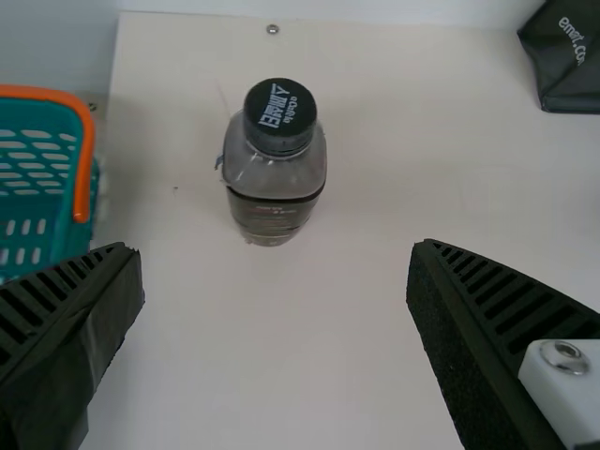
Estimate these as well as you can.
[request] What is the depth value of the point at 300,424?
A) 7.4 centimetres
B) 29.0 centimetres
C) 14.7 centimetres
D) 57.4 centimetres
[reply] B) 29.0 centimetres
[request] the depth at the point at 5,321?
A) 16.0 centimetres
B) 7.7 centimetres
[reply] B) 7.7 centimetres
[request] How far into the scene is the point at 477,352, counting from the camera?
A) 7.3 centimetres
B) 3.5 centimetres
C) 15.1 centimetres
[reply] A) 7.3 centimetres
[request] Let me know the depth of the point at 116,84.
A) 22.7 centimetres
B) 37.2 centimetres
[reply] B) 37.2 centimetres
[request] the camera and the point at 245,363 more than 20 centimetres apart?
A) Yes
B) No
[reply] A) Yes
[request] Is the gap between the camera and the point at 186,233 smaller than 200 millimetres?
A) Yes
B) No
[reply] B) No
